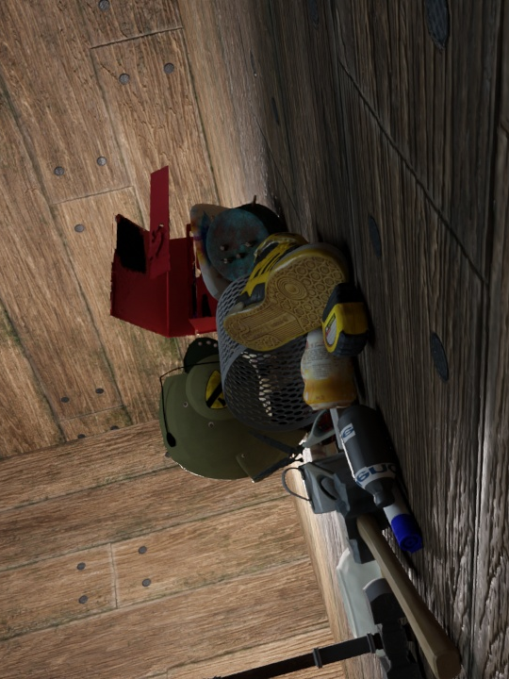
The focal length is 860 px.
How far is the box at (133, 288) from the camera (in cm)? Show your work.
Opposite edges: (89, 259), (216, 301)
True size across the line of sight ≈ 24.0 cm
Size in pixels = sqrt((216 - 89)^2 + (301 - 259)^2) = 134 px
Depth = focal length * true size / size in pixels = 860 * 24.0 / 134 = 154.0 cm
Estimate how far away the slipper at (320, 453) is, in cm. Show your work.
Opposite edges: (320, 412), (334, 528)
True size across the line of sight ≈ 19.4 cm
Size in pixels = sqrt((334 - 320)^2 + (528 - 412)^2) = 117 px
Depth = focal length * true size / size in pixels = 860 * 19.4 / 117 = 142.6 cm
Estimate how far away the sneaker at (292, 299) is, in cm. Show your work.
Opposite edges: (318, 242), (262, 351)
True size across the line of sight ≈ 14.0 cm
Size in pixels = sqrt((318 - 262)^2 + (351 - 242)^2) = 123 px
Depth = focal length * true size / size in pixels = 860 * 14.0 / 123 = 97.9 cm
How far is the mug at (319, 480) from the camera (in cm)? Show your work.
Opposite edges: (285, 471), (347, 471)
True size across the line of sight ≈ 8.5 cm
Size in pixels = 347 - 285 = 62 px
Depth = focal length * true size / size in pixels = 860 * 8.5 / 62 = 117.9 cm
